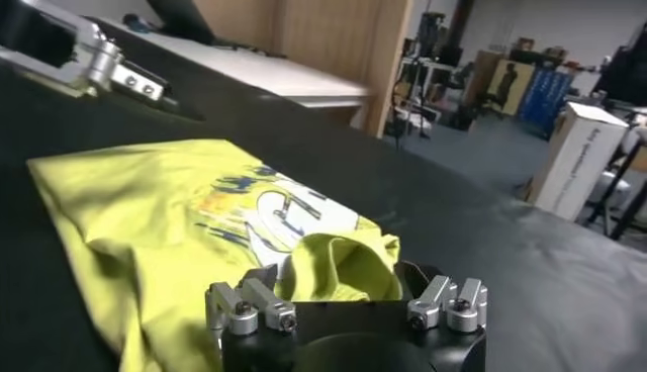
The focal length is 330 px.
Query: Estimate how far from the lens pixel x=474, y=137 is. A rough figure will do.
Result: 454 cm.
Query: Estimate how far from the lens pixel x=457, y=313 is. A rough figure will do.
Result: 14 cm.
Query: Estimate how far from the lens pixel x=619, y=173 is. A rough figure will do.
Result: 232 cm.
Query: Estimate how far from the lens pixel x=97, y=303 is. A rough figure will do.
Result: 19 cm.
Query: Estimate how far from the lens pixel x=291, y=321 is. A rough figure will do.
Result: 14 cm.
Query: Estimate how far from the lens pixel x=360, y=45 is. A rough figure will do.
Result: 153 cm.
